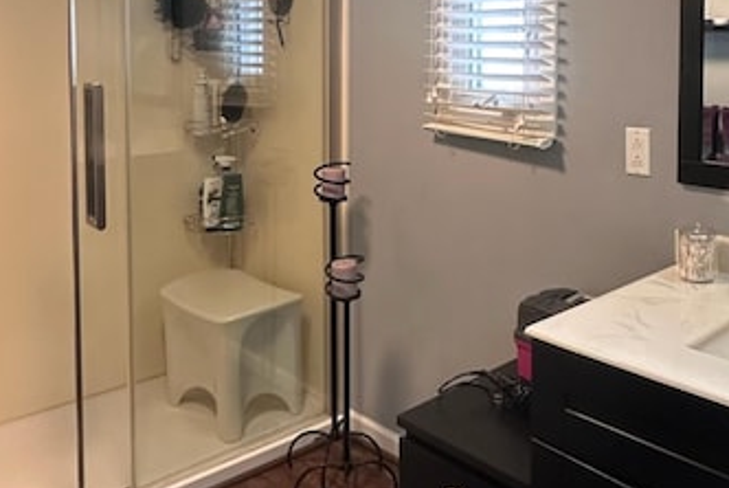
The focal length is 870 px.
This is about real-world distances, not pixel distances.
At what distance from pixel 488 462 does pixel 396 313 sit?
1.20 m

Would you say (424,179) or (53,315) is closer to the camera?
(424,179)

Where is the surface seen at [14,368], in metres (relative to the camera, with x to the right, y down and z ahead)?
(-1.27, 0.46, 3.41)

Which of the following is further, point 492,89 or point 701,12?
point 492,89

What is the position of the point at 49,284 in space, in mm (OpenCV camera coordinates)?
(-1152, 153, 3435)

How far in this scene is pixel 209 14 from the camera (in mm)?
3076

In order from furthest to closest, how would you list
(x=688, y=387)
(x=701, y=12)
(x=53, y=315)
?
(x=53, y=315)
(x=701, y=12)
(x=688, y=387)

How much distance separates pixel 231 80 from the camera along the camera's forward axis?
10.3ft

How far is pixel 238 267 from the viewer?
10.9 feet

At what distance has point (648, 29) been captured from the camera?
200cm

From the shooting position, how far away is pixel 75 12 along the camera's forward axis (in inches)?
108

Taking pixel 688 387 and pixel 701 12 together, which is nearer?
pixel 688 387

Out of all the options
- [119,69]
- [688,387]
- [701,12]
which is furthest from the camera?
[119,69]

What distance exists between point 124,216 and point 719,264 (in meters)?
1.88

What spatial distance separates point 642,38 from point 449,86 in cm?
69

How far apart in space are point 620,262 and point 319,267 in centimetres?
134

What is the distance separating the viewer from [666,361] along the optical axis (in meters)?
1.41

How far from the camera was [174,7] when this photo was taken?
118 inches

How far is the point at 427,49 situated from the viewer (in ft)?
8.75

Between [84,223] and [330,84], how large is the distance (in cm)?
92

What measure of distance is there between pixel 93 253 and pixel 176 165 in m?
0.41

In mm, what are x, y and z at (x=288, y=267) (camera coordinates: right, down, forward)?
(-270, 86, 3283)

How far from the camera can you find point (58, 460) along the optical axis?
3120 mm
